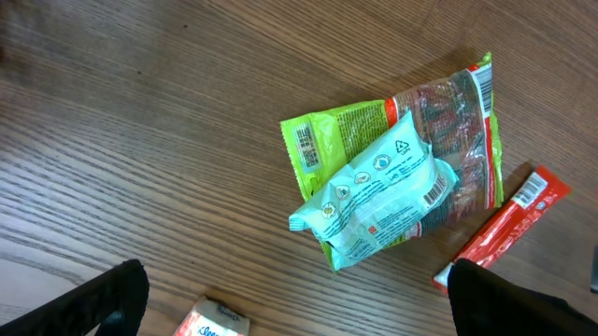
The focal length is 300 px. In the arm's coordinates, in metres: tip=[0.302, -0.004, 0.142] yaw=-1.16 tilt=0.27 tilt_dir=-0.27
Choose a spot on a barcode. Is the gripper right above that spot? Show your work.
Barcode: at (534, 186)
Where the gripper would land: (265, 162)
Offset right in the image ≈ 0.262 m
Offset up in the image ≈ -0.030 m
Image right, in the arm's axes = (cos(yaw), sin(yaw)) = (cos(-1.16), sin(-1.16)) = (0.399, -0.917)
Image up, in the arm's axes = (-sin(yaw), cos(yaw)) = (0.917, 0.399)
Move = offset right × image right + offset up × image up = 0.262 × (0.399, -0.917) + (-0.030) × (0.917, 0.399) = (0.077, -0.252) m
Target = tip + move = (0.302, -0.004) + (0.077, -0.252) = (0.379, -0.256) m
Distance to move = √(0.077² + (-0.252)²) = 0.264 m
Lined up (within 0.02 m)? 0.264 ≥ 0.02, so no
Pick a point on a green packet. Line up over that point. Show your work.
Green packet: at (327, 135)
Where the gripper would land: (265, 162)
Offset right in the image ≈ 0.046 m
Offset up in the image ≈ 0.023 m
Image right, in the arm's axes = (cos(yaw), sin(yaw)) = (cos(-1.16), sin(-1.16)) = (0.399, -0.917)
Image up, in the arm's axes = (-sin(yaw), cos(yaw)) = (0.917, 0.399)
Move = offset right × image right + offset up × image up = 0.046 × (0.399, -0.917) + 0.023 × (0.917, 0.399) = (0.039, -0.033) m
Target = tip + move = (0.302, -0.004) + (0.039, -0.033) = (0.341, -0.037) m
Distance to move = √(0.039² + (-0.033)²) = 0.051 m
Lined up before moving (within 0.02 m)? 0.051 ≥ 0.02, so no
